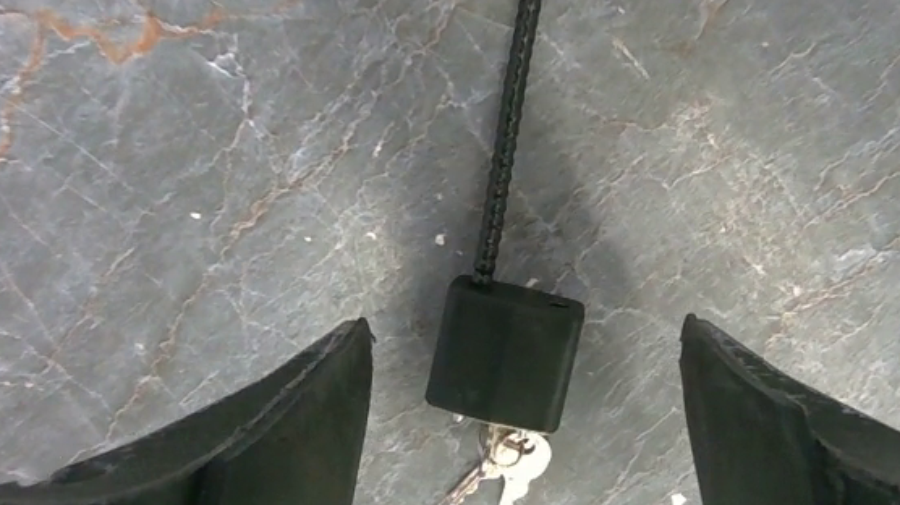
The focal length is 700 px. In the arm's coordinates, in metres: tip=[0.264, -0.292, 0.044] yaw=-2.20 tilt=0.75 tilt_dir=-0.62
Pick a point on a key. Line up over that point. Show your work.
Key: pixel (523, 471)
Where the gripper would land: (529, 317)
Error right in the image ≈ -0.002 m
Error up in the image ≈ -0.046 m
Image right, in the arm's axes = (cos(yaw), sin(yaw)) = (cos(-2.20), sin(-2.20)) = (-0.589, -0.808)
Image up, in the arm's axes = (-sin(yaw), cos(yaw)) = (0.808, -0.589)
Move = error right × image right + error up × image up = -0.002 × (-0.589, -0.808) + (-0.046) × (0.808, -0.589) = (-0.036, 0.029) m
Target = tip + move = (0.264, -0.292) + (-0.036, 0.029) = (0.228, -0.263) m
Length of the move = √((-0.036)² + 0.029²) = 0.046 m
Lined up before the move (within 0.02 m)? 0.046 ≥ 0.02, so no
